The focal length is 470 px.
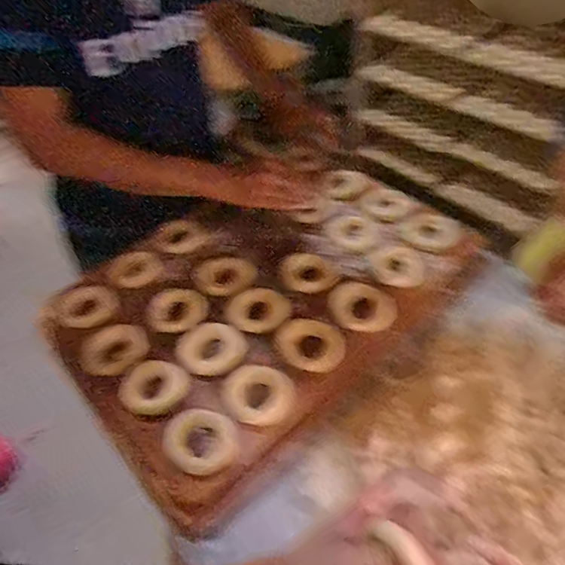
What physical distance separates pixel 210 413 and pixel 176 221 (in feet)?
1.127

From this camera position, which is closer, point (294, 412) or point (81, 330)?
point (294, 412)

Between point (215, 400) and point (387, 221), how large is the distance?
0.408 meters

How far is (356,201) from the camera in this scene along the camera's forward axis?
2.686 ft

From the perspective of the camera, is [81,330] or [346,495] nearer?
[346,495]

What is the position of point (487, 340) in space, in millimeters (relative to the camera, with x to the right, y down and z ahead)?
(289, 83, 668)

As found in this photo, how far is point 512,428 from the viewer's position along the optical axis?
1.931 feet

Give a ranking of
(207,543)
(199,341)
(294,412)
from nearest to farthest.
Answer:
(207,543), (294,412), (199,341)

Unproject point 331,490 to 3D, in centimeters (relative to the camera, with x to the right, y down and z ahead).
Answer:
(5.8, 24.4, 55.4)

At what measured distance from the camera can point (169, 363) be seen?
638mm

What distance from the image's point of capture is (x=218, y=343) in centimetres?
65.3

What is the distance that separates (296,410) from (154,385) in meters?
0.190

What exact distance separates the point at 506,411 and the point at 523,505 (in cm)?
11.2

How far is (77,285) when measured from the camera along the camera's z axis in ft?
2.382

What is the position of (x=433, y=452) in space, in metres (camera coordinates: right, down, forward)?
(0.183, 0.206, 0.572)

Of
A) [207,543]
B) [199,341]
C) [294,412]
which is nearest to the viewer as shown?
[207,543]

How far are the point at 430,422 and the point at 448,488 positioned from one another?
7.8 centimetres

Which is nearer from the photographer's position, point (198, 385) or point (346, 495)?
point (346, 495)

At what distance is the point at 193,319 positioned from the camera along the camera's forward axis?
68.9 cm

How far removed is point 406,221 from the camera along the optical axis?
787mm

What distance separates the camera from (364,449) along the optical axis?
0.575 meters

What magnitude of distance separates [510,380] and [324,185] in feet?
1.441

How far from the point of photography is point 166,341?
667mm
